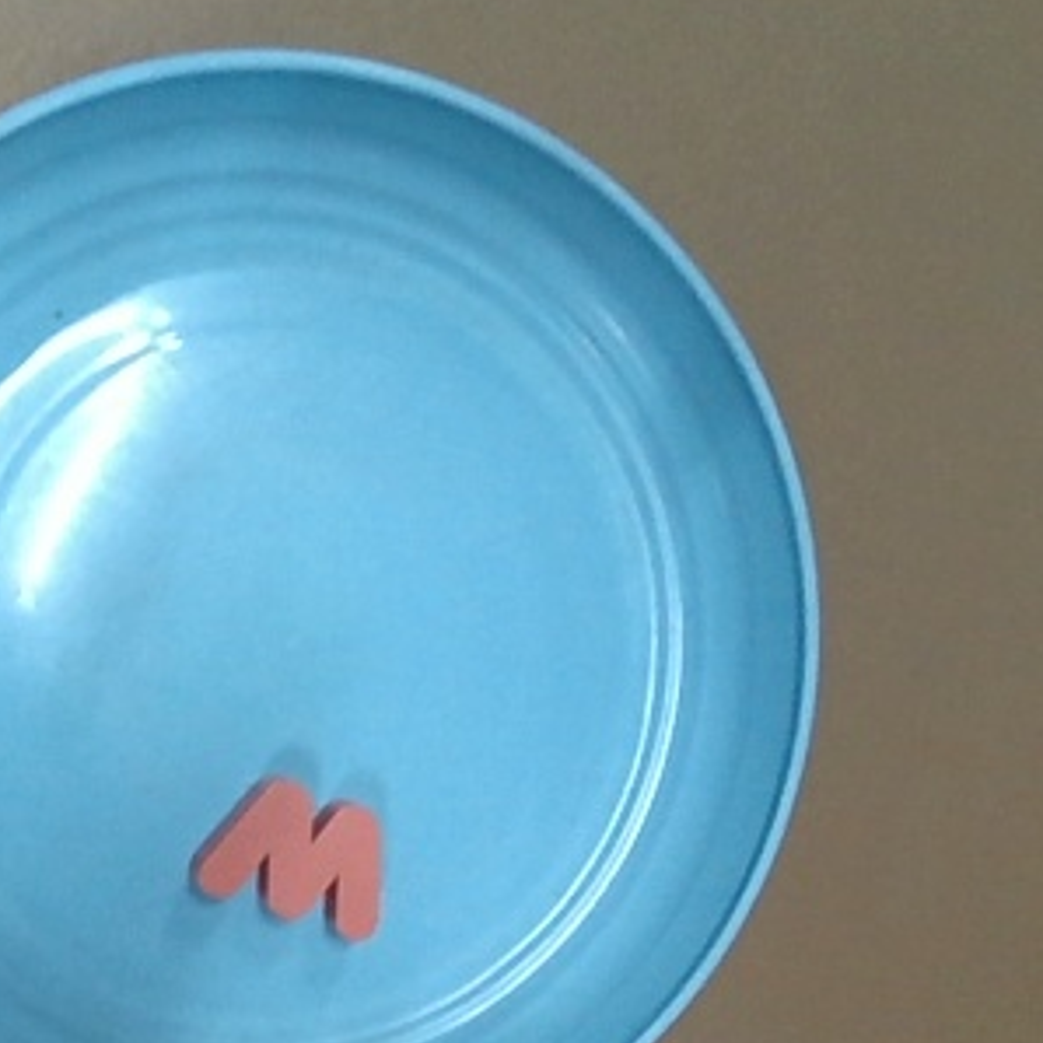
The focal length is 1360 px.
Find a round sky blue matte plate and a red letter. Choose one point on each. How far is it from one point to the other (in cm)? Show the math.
Round sky blue matte plate: pixel (257, 421), depth ≈ 25.1 cm
Red letter: pixel (309, 859), depth ≈ 24.8 cm
Gap across the image ≈ 8.1 cm
Depth gap = 25.1 − 24.8 = 0.3 cm
Distance = √(gap across the image² + depth gap²) = √(8.1² + 0.3²) = 8.1 cm
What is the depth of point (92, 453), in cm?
24.3
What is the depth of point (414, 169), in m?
0.247
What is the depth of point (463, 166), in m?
0.246
